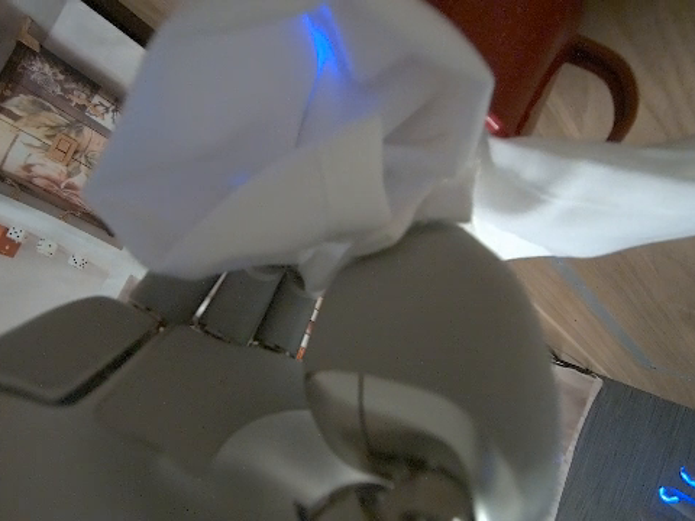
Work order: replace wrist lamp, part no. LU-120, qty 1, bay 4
In three-dimensional space, how far apart are the surface at column 119, row 287 and the red cup at column 535, row 58? (in meters)
The distance is about 0.391m.
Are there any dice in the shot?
Yes, on the left.
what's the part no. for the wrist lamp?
LU-120
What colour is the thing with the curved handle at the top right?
It's a dark red.
How long would a straight line from the surface at column 610, row 391 to the surface at column 45, row 206 be? (in meters)
~2.218m
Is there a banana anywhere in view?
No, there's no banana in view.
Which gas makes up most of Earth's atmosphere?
Nitrogen
The surface at column 119, row 262 is how far from the camera? (in meters)
That's 0.330m.
